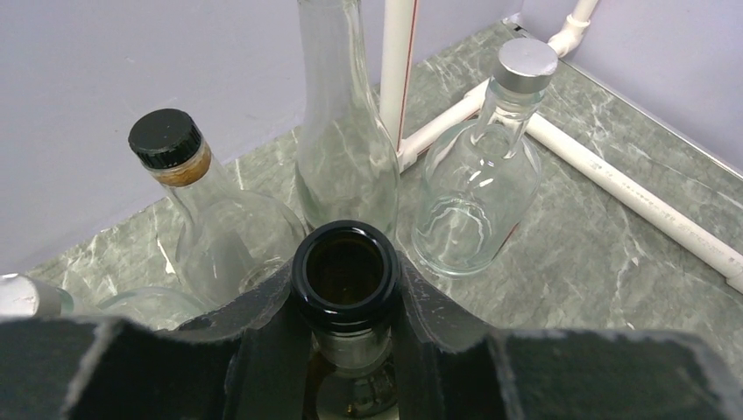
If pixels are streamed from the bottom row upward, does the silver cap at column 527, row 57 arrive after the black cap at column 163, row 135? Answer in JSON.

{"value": "yes"}

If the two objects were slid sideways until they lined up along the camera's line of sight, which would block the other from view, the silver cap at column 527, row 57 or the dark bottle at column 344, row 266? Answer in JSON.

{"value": "the dark bottle"}

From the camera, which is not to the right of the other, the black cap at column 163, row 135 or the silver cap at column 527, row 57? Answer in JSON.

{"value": "the black cap"}

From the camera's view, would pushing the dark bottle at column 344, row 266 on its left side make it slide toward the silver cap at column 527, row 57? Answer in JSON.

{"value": "yes"}

